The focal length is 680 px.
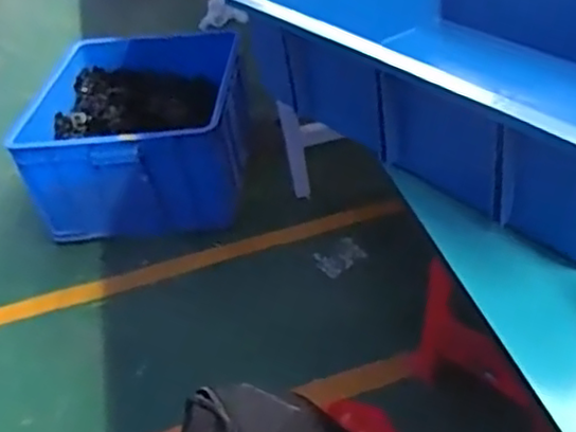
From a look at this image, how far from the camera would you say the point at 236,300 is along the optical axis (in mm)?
1664

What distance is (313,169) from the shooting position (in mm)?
1890

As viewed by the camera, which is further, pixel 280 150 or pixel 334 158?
pixel 280 150

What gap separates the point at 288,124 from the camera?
189.7 centimetres

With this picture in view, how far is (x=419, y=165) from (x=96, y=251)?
1.428 meters

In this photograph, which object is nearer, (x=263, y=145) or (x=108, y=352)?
(x=108, y=352)

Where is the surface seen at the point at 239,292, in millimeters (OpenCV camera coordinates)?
(-110, 185, 1673)

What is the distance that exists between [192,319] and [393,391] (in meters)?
0.554

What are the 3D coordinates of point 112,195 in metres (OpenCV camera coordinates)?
(-0.432, -0.051, 1.808)

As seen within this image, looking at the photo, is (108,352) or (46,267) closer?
(108,352)

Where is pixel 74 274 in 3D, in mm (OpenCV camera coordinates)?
(-536, 151, 1853)

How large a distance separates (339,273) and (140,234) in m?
0.582

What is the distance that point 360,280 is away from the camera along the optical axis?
1.618 m

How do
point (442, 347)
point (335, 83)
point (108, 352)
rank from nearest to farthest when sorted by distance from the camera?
point (335, 83) → point (442, 347) → point (108, 352)

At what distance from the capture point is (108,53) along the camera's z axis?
7.607ft

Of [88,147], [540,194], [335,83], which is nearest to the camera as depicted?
[540,194]

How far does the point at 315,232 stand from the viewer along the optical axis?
66.99 inches

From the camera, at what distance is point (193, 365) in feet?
5.181

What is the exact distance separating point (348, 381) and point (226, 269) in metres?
0.552

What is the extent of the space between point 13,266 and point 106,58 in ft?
2.542

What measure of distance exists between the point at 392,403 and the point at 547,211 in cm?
85.7

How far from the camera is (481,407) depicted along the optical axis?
3.804 ft

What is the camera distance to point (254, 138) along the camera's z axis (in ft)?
6.858
